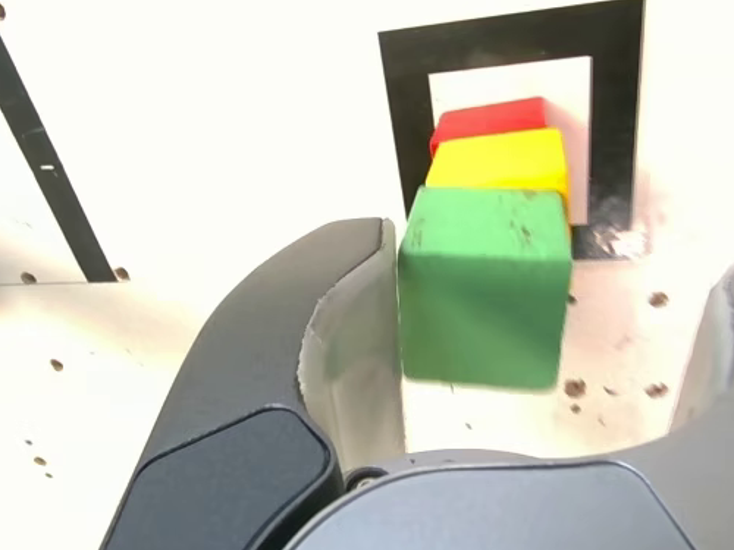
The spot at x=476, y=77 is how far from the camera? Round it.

around 22 cm

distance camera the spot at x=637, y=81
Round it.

around 21 cm

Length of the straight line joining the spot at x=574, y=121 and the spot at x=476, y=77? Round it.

around 4 cm

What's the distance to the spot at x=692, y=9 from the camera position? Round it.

around 20 cm

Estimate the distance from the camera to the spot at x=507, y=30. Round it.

around 21 cm

